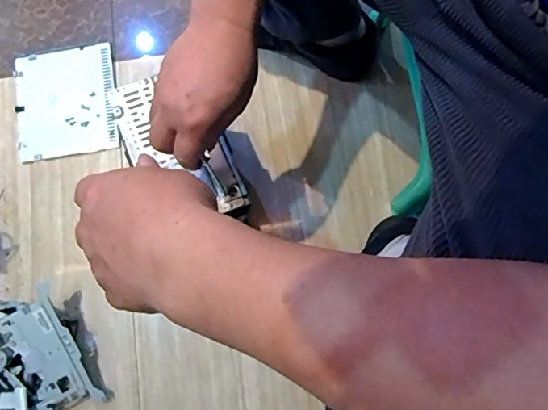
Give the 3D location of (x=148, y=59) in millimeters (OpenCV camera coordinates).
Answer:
(-201, -234, 740)

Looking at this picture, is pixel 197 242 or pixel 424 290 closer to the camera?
pixel 424 290

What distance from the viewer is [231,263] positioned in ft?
0.690

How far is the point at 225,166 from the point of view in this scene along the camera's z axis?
0.517 metres

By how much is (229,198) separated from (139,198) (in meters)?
0.264

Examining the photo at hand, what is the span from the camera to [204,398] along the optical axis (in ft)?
2.171

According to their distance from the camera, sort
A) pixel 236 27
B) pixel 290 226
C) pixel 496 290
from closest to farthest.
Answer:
pixel 496 290 → pixel 236 27 → pixel 290 226

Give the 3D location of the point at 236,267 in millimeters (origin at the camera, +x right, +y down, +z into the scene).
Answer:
(-16, 27, 209)

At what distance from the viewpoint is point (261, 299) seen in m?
0.201

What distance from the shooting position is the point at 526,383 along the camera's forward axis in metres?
0.168

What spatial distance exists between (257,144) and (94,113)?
0.260 metres

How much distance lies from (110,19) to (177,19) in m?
0.109

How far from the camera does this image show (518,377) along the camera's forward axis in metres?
0.169

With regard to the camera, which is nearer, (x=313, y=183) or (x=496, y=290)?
(x=496, y=290)

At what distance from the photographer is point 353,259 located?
0.211 meters

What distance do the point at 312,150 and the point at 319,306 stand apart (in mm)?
536

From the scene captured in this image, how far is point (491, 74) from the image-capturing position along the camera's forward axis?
0.344 meters

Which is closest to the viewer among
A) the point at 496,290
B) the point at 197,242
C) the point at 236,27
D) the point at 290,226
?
the point at 496,290

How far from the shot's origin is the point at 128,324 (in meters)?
0.675

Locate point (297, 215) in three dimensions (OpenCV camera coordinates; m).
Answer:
(0.034, 0.015, 0.692)

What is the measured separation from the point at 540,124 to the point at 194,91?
0.243 metres

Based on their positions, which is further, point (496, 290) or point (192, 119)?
point (192, 119)

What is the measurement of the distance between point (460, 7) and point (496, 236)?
0.613ft
